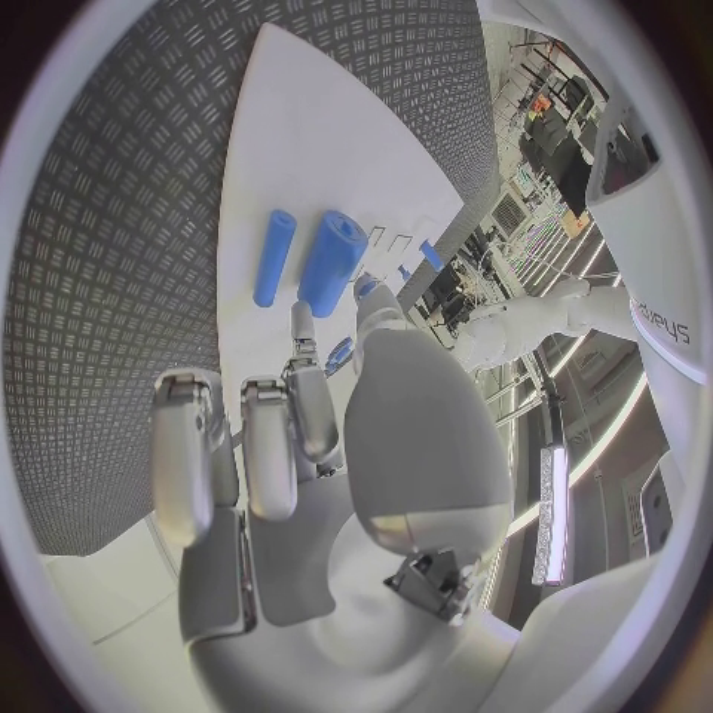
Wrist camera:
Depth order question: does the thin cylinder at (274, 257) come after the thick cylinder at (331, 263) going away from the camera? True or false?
False.
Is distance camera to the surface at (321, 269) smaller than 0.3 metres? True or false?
True.
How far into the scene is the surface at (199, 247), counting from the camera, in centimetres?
The camera is 8.0 centimetres from the surface at (199, 247).
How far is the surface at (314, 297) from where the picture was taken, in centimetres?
It's roughly 14.0 centimetres from the lens.
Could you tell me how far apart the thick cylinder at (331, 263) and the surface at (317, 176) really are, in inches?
It's about 1.7 inches.
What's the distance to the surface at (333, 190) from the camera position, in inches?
4.4 inches, roughly.
